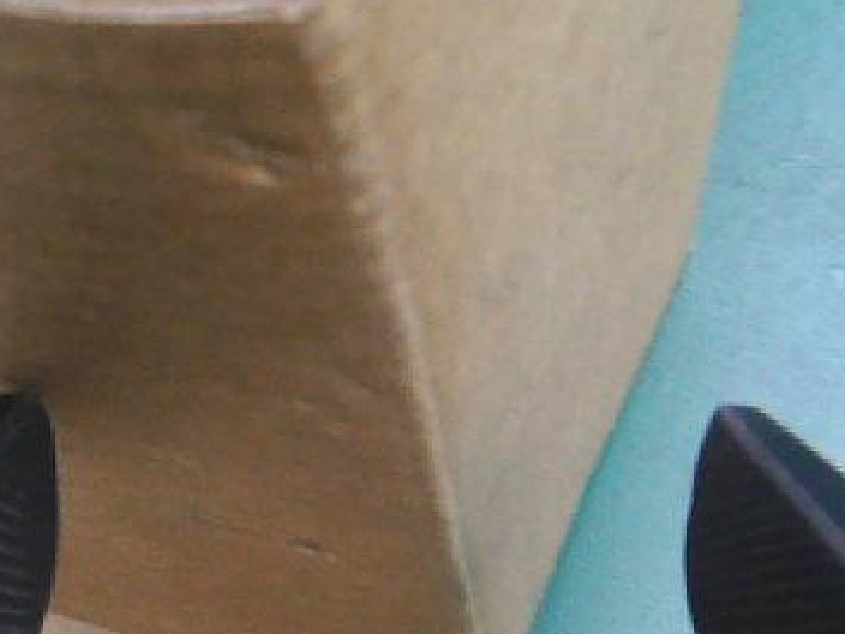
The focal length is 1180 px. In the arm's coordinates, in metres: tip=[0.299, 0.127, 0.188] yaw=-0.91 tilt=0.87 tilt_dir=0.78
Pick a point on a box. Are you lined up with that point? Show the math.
Box: at (171, 229)
Spot straight below the gripper: (372, 484)
Offset right in the picture ≈ -0.009 m
Offset up in the picture ≈ 0.007 m
Picture right, in the arm's axes = (cos(yaw), sin(yaw)) = (cos(-0.91), sin(-0.91)) = (0.614, -0.790)
Picture up, in the arm's axes = (-sin(yaw), cos(yaw)) = (0.790, 0.614)
Move = offset right × picture right + offset up × picture up = -0.009 × (0.614, -0.790) + 0.007 × (0.790, 0.614) = (0.000, 0.011) m
Goal = tip + move = (0.299, 0.127) + (0.000, 0.011) = (0.299, 0.138) m
Length of the move = √(0.000² + 0.011²) = 0.011 m
Lined up (within 0.02 m)? 0.011 < 0.02, so yes
